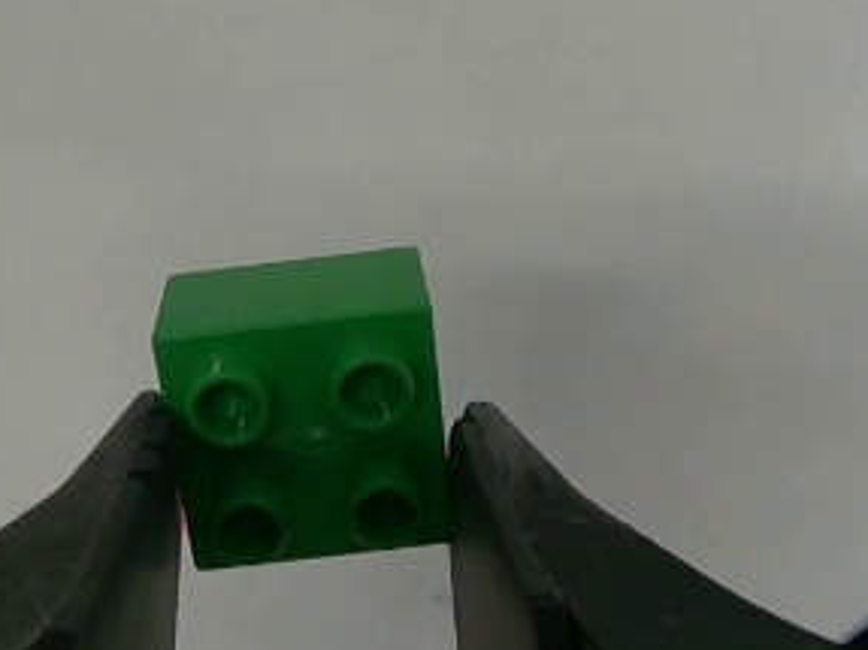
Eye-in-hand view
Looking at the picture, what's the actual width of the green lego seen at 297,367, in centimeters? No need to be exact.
Approximately 3 centimetres.
